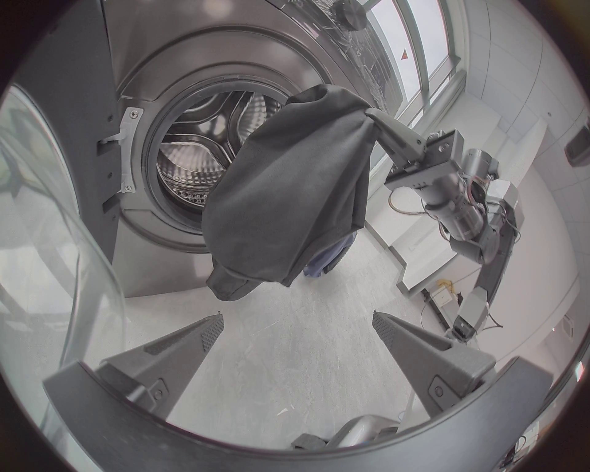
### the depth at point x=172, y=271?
Around 0.368 meters.

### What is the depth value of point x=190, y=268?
Around 0.402 meters.

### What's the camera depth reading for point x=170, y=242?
Around 0.304 meters.

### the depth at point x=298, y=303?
Around 0.742 meters.

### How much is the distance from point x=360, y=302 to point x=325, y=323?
Around 0.423 meters.

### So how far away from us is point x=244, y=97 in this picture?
Around 0.379 meters.

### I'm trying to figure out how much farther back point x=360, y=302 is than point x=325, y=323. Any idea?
Around 0.289 meters.

